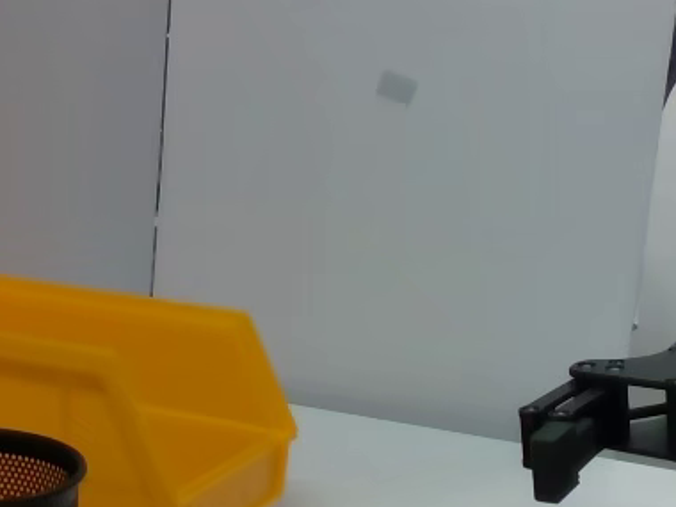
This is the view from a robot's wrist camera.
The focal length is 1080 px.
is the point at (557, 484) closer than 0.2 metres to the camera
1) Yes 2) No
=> 2
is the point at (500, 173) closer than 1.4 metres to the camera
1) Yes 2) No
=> 1
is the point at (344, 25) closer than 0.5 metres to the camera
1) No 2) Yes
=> 1
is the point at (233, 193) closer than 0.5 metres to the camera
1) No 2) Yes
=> 1
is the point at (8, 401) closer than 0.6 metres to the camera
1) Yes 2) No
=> 1
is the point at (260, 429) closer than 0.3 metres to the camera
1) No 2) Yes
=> 1
